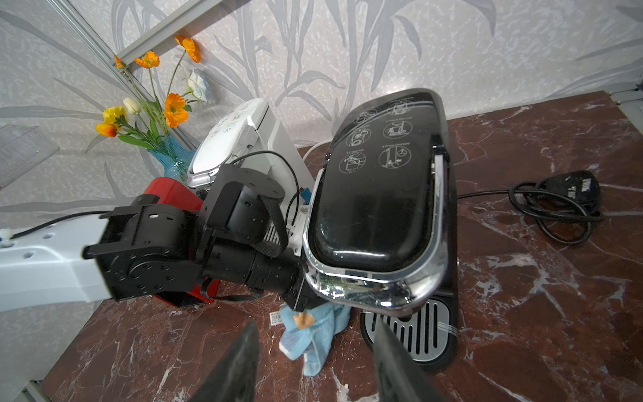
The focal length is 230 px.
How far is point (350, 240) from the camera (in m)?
0.143
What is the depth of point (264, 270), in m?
0.269
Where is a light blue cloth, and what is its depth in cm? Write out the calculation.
Position in the image: (309, 341)
Endpoints: (313, 375), (315, 308)
Size in pixels = √((315 − 313)² + (375 − 308)²) = 67 px
Real size ≈ 8.8 cm
Depth = focal length × real size ÷ size in pixels = 230 × 8.8 ÷ 67 = 30.2 cm
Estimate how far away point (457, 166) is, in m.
0.433
